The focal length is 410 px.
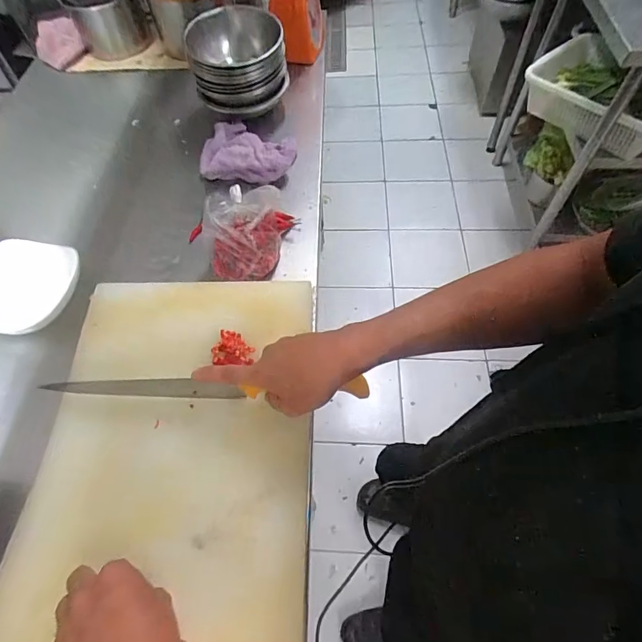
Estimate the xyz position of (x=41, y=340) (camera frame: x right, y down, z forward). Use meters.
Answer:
(-0.390, 0.026, 0.556)

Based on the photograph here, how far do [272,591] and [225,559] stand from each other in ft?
0.17

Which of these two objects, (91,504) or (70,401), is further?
(70,401)

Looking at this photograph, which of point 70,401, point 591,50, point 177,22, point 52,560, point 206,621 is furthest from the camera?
point 591,50

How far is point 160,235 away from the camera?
0.96m

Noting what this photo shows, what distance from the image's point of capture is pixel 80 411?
0.50 meters

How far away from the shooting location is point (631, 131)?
46.43 inches

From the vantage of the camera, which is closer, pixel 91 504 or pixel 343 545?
pixel 91 504

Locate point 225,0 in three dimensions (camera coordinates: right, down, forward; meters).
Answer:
(-0.201, -0.668, 0.834)

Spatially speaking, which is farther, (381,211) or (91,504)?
(381,211)

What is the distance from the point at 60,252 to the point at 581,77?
1539 mm

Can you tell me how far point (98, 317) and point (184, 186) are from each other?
467mm

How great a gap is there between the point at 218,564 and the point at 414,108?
2598mm

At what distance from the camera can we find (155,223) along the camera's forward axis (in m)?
0.94

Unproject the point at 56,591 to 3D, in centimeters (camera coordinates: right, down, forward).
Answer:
(-25.5, 26.0, 39.0)

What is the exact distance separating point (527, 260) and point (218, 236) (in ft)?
1.23

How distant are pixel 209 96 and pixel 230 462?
2.109ft

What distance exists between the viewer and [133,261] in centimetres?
97.8

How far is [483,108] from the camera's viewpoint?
2.10m

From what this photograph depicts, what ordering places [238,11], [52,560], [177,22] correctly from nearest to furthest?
[52,560]
[238,11]
[177,22]

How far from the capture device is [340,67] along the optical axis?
228.4 cm

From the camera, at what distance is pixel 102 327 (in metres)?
0.52

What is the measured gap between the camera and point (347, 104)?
225.0 centimetres
